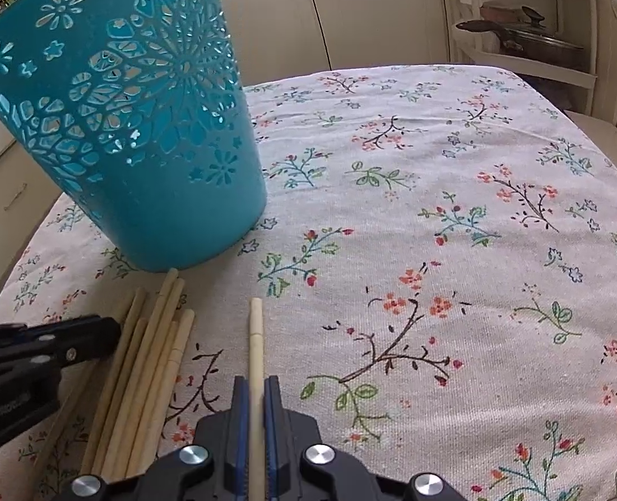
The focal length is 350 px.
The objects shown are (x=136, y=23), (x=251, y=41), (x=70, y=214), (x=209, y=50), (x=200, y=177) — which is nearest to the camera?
(x=136, y=23)

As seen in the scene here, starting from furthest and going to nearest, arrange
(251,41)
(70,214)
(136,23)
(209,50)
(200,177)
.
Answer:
1. (251,41)
2. (70,214)
3. (200,177)
4. (209,50)
5. (136,23)

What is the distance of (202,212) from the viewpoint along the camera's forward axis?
0.161 m

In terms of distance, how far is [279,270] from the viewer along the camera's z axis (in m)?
0.165

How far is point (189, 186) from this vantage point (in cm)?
14.7

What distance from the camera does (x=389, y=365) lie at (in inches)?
4.79

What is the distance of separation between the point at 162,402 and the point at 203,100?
12.8 cm

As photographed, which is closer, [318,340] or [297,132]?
[318,340]

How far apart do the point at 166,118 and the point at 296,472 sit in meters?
0.131

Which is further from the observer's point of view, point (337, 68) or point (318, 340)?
point (337, 68)

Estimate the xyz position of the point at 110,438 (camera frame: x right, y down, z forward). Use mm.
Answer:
(-83, 78, 112)

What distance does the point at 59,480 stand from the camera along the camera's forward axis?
9.8 centimetres

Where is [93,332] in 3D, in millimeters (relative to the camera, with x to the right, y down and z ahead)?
(-98, 35, 133)

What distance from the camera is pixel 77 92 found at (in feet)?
0.311

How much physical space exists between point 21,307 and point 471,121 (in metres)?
0.368

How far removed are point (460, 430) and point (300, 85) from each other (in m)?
0.333

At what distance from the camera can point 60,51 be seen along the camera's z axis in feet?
0.266

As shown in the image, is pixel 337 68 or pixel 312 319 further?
pixel 337 68

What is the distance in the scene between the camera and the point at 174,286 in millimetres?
165

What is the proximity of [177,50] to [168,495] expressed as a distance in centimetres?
14.4

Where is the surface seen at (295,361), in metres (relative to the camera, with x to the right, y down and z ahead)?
(-0.005, 0.043, 0.130)

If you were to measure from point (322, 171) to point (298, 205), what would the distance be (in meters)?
0.035

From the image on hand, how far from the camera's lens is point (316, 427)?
0.089 meters
